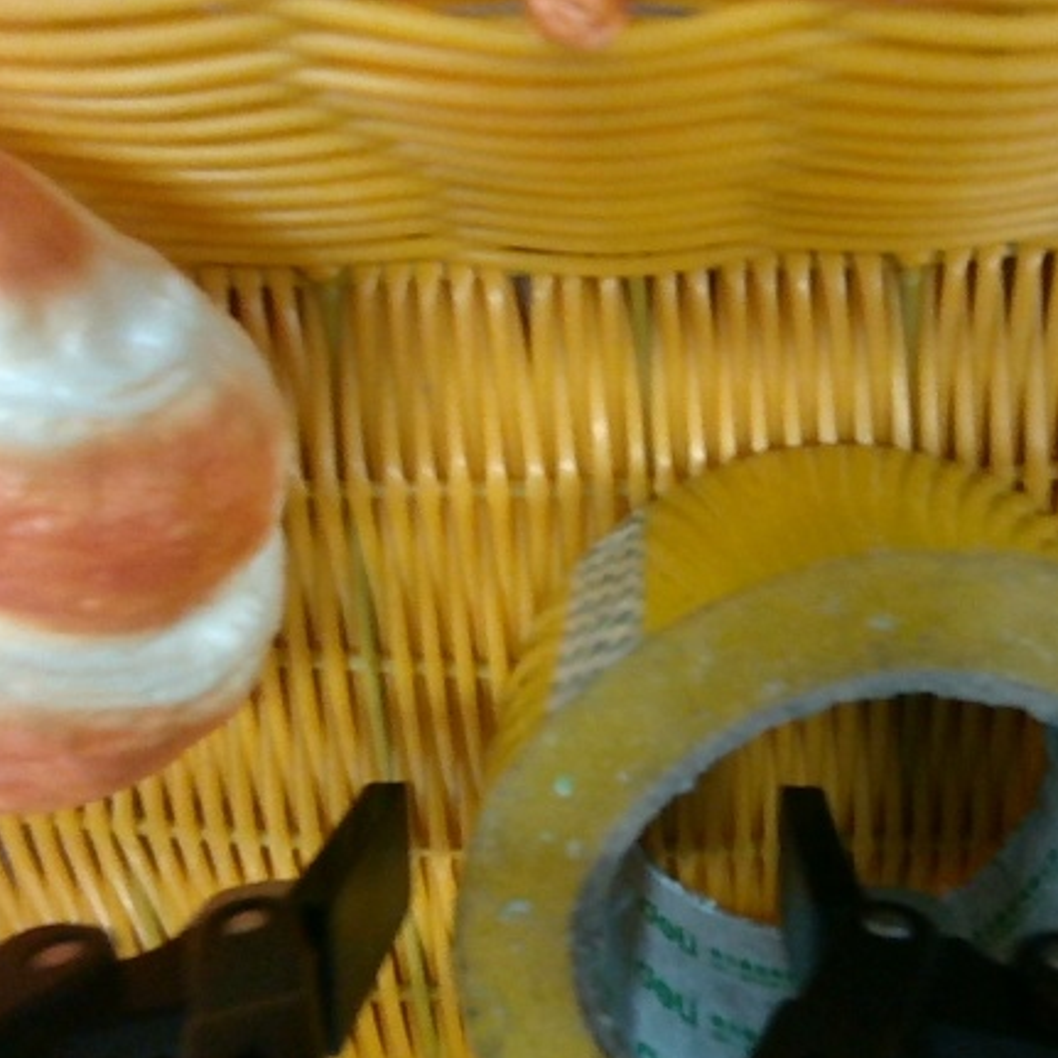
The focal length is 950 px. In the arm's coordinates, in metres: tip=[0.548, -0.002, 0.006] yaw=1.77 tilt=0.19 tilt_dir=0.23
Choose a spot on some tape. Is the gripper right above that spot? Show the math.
Tape: at (799, 583)
Spot straight below the gripper: (591, 866)
Offset right in the image ≈ 0.028 m
Offset up in the image ≈ 0.067 m
Image right, in the arm's axes = (cos(yaw), sin(yaw)) = (cos(1.77), sin(1.77)) = (-0.198, 0.980)
Image up, in the arm's axes = (-sin(yaw), cos(yaw)) = (-0.980, -0.198)
Move = offset right · image right + offset up · image up = 0.028 · (-0.198, 0.980) + 0.067 · (-0.980, -0.198) = (-0.071, 0.014) m
Target = tip + move = (0.548, -0.002) + (-0.071, 0.014) = (0.477, 0.012) m
Distance to move = √((-0.071)² + 0.014²) = 0.072 m
Lined up (within 0.02 m)? 0.072 ≥ 0.02, so no
